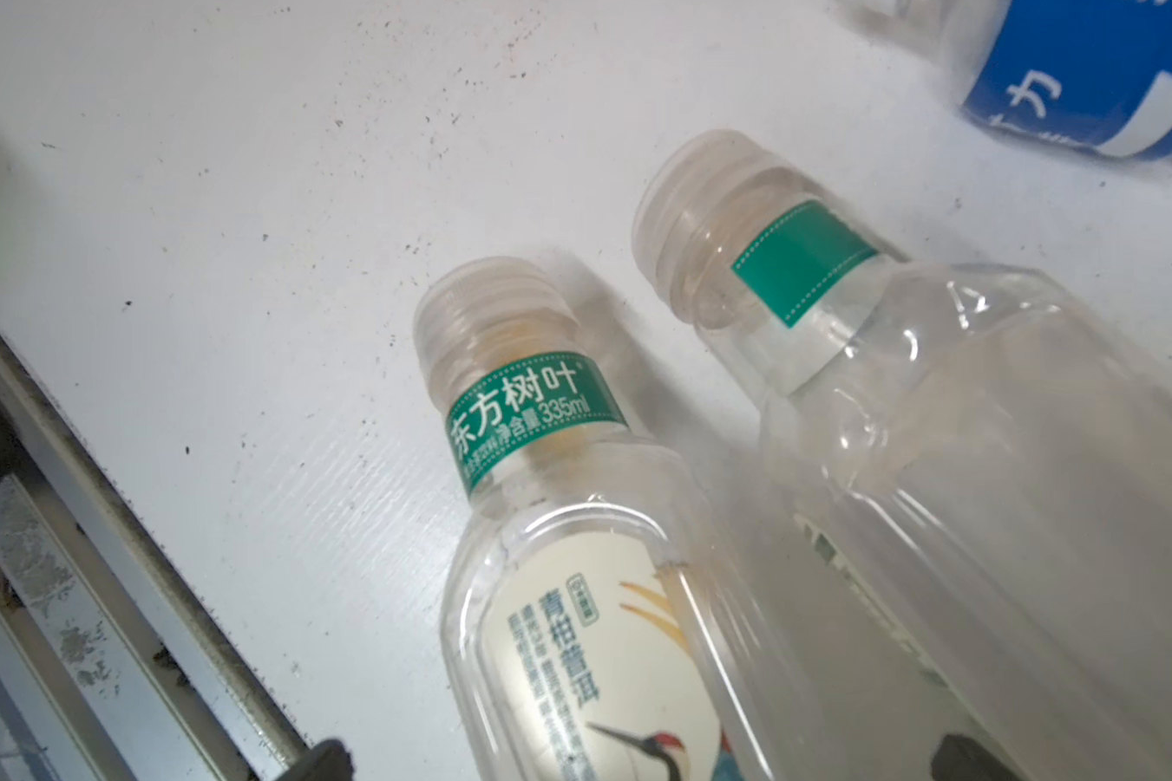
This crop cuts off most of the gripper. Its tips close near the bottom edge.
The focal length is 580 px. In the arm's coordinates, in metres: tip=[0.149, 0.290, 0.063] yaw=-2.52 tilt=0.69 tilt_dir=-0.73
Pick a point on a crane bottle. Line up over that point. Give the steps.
Crane bottle: at (585, 638)
Where the gripper would land: (638, 773)
Error right in the picture: about -0.008 m
Error up in the picture: about 0.019 m
Picture right, in the arm's axes = (cos(yaw), sin(yaw)) = (cos(-2.52), sin(-2.52)) = (-0.813, -0.582)
Picture up, in the arm's axes = (-sin(yaw), cos(yaw)) = (0.582, -0.813)
Move = error right * picture right + error up * picture up = -0.008 * (-0.813, -0.582) + 0.019 * (0.582, -0.813) = (0.018, -0.011) m
Goal = tip + move = (0.149, 0.290) + (0.018, -0.011) = (0.167, 0.279) m
Distance to move = sqrt(0.018^2 + (-0.011)^2) = 0.021 m
Lined up already (within 0.02 m)? 0.021 >= 0.02, so no
